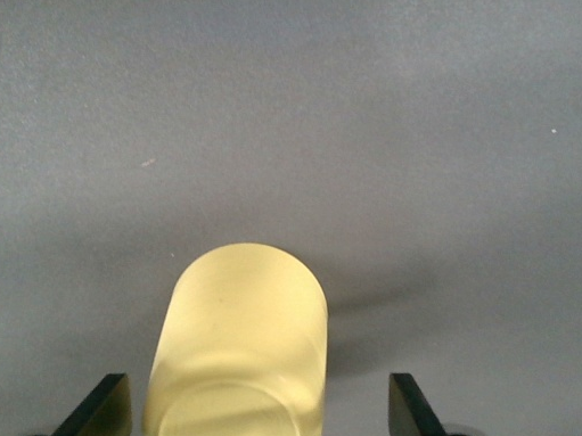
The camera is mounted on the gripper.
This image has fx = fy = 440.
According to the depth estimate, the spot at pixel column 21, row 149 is 18.5 cm from the camera.
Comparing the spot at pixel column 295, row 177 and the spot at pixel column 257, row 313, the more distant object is the spot at pixel column 295, row 177.
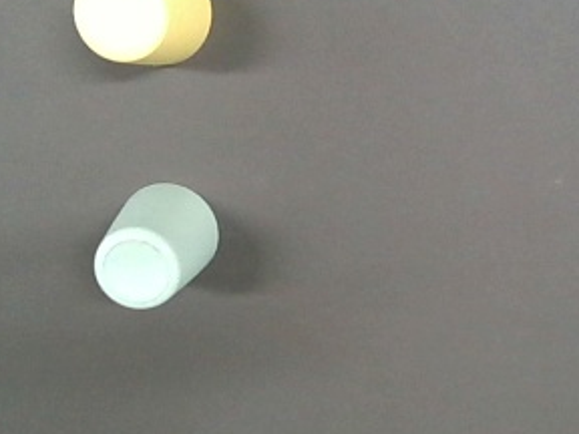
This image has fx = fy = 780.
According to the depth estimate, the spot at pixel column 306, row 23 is 54.6 cm from the camera.
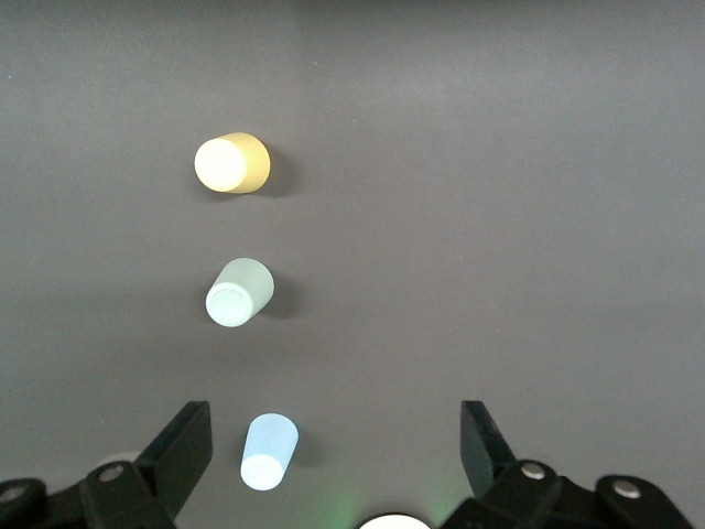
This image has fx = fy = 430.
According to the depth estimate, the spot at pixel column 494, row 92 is 52.5 cm from the camera.
